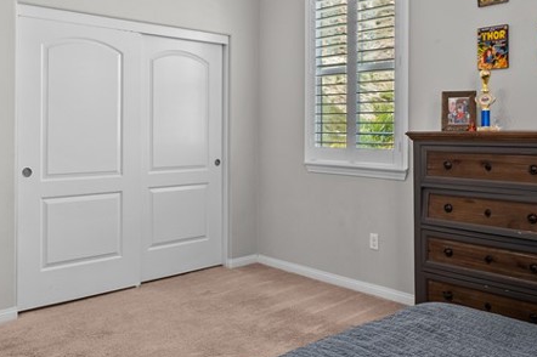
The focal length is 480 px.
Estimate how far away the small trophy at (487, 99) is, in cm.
288.5
